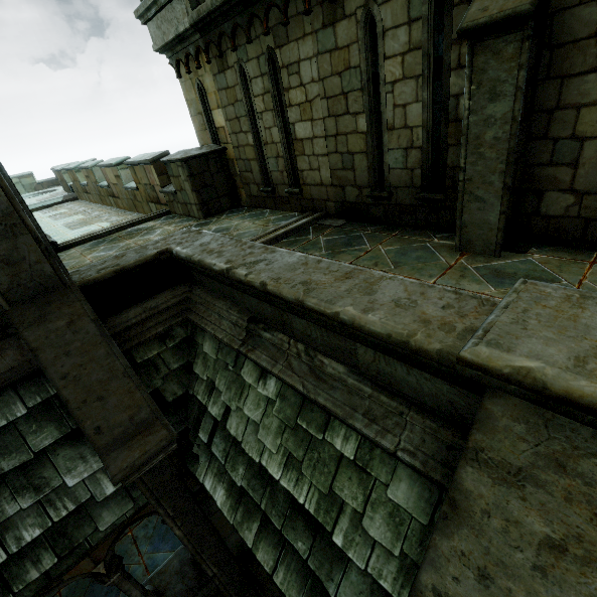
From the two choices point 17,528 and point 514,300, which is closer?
point 514,300

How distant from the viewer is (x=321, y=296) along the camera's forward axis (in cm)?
275

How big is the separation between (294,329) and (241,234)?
12.9ft

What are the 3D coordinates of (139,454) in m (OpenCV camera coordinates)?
(-1.66, 1.64, 3.41)

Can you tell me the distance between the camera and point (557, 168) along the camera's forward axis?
371cm

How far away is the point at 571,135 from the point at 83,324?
5947 millimetres

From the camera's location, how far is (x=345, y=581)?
2508mm

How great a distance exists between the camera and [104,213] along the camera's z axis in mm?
13692

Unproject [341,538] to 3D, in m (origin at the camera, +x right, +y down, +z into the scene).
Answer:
(0.36, 1.96, 2.60)

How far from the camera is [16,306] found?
369 cm

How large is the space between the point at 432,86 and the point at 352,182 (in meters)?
1.96

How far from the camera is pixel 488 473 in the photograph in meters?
1.55

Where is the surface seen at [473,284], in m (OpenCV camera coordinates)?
(2.03, -0.16, 3.66)

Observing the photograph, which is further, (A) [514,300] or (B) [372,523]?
(B) [372,523]

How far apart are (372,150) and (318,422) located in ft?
14.6

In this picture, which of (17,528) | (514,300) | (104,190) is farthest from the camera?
(104,190)

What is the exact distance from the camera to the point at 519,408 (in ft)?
5.01

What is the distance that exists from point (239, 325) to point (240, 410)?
101cm

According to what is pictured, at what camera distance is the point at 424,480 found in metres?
2.28

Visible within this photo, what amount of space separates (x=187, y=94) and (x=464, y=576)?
10.4 m

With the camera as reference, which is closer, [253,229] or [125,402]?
[125,402]

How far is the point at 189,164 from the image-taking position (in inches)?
313

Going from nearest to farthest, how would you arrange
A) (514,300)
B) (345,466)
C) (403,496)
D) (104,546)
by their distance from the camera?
1. (514,300)
2. (403,496)
3. (345,466)
4. (104,546)
